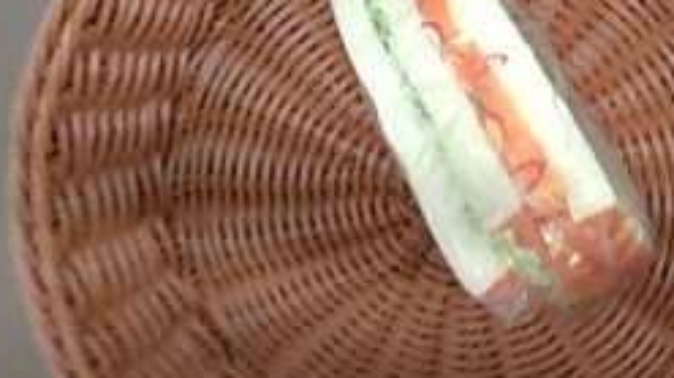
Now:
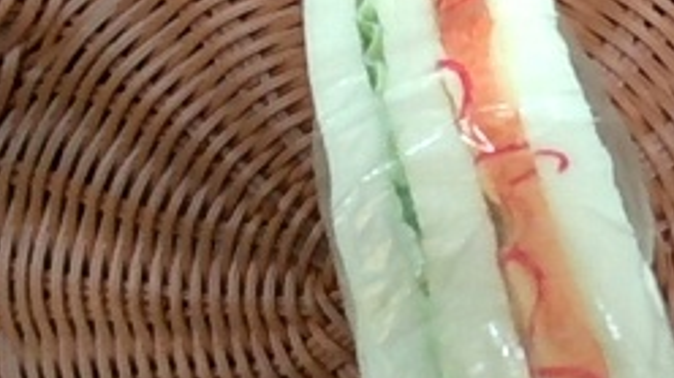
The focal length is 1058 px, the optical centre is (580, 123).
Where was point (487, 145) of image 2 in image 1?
[457, 60]
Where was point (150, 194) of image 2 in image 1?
[275, 171]
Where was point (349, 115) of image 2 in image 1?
[378, 70]
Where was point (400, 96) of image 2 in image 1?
[403, 51]
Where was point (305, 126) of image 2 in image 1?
[359, 97]
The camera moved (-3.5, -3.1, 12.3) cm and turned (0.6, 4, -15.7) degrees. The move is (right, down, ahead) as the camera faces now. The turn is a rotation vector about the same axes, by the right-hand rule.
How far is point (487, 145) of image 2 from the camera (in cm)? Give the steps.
Match in image 1: (457, 60)
Lens distortion: small
With the camera's turn undone = (457, 60) rotated by (-0.6, -4, 15.7) degrees = (403, 29)
Shift in y = 29 - 145 = -116 px
Pixels from centre = 29 - 123 = -94 px
Depth = (focal length * move down - pixels from centre * move ahead) / shift = (1058 * (-3.1) - (-94) * 12.3) / (-116) = (-3279.8 - (-1156.2)) / (-116) = -2123.6 / (-116) = 18.3 cm
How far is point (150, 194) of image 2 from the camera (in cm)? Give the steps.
Match in image 1: (275, 171)
Lens distortion: small
With the camera's turn undone = (275, 171) rotated by (-0.6, -4, 15.7) degrees = (191, 87)
Shift in y = 87 - 194 = -107 px
Pixels from centre = 87 - 123 = -36 px
Depth = (focal length * move down - pixels from centre * move ahead) / shift = (1058 * (-3.1) - (-36) * 12.3) / (-107) = (-3279.8 - (-442.8)) / (-107) = -2837 / (-107) = 26.5 cm
